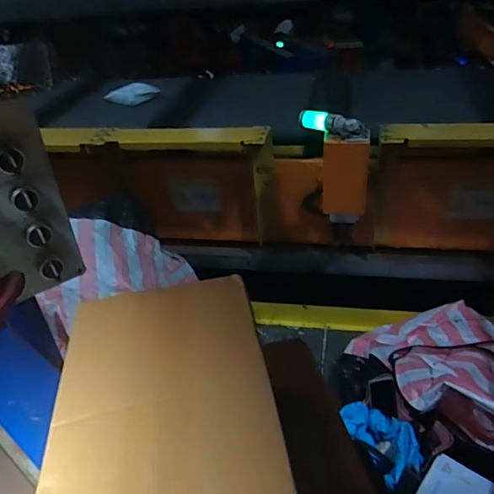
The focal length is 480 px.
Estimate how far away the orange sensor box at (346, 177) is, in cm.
148.4
